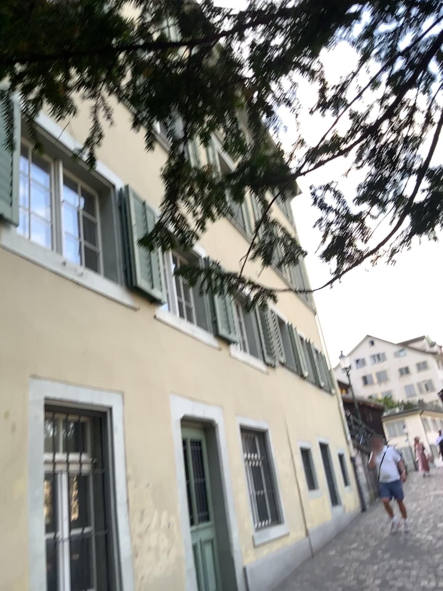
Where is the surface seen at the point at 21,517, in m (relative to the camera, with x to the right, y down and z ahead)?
(-1.25, 1.38, 3.05)

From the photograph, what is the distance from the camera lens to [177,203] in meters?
1.18

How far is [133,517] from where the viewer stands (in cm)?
416

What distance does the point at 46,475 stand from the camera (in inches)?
143

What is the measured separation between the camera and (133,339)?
195 inches

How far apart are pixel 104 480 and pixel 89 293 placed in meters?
1.59

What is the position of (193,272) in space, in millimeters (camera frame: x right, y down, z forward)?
(-99, -75, 1715)

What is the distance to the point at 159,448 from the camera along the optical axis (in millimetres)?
4770

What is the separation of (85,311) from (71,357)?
1.59 ft

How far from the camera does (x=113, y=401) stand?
4246mm

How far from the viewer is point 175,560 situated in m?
4.52

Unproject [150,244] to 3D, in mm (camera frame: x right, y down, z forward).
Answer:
(-183, -125, 1250)

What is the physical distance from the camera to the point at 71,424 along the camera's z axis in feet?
12.9

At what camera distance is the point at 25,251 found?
3730mm
